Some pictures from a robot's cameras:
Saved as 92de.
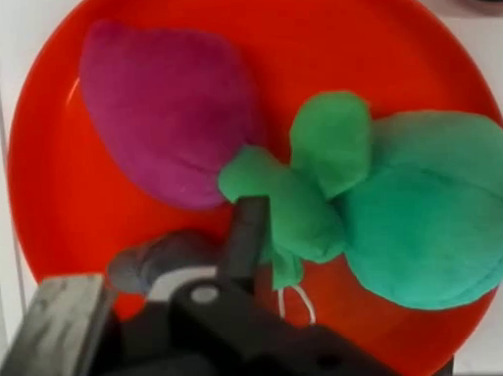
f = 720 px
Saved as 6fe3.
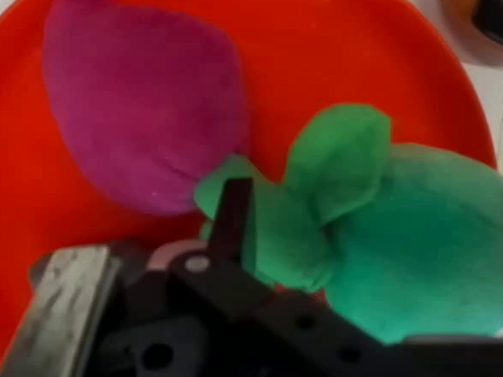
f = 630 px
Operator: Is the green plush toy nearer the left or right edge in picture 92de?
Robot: right
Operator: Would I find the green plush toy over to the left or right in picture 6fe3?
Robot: right
